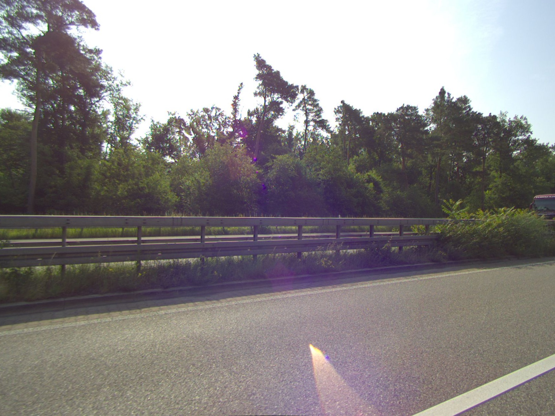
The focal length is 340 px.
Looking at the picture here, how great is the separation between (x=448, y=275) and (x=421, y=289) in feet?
7.41

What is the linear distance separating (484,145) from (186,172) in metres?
51.2

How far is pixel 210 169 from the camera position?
121ft

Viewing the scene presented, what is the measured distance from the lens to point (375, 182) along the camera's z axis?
46910 millimetres

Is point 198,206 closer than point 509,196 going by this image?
Yes

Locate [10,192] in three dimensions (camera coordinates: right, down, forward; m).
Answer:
(-21.77, -1.23, 27.46)

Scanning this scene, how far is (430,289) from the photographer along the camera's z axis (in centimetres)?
676

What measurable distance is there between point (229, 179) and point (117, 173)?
35.0ft

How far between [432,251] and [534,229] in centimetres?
773

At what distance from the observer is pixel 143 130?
64.0 metres

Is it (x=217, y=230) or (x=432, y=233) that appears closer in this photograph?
(x=432, y=233)

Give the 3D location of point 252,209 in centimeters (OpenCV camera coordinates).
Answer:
(-264, 15, 3591)

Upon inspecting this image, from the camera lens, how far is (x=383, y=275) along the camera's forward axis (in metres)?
8.17

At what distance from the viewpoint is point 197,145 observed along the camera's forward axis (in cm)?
5403

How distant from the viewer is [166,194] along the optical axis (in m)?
31.0

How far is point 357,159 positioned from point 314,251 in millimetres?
63808

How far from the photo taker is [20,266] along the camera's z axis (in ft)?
18.8

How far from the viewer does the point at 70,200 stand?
2815cm

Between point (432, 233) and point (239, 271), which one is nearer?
point (239, 271)

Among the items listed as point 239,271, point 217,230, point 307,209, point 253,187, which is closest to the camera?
point 239,271

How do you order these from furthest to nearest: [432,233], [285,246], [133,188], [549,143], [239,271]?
[549,143], [133,188], [432,233], [285,246], [239,271]

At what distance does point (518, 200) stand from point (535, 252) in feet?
218

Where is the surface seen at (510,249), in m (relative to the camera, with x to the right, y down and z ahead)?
(8.40, 1.44, 12.44)
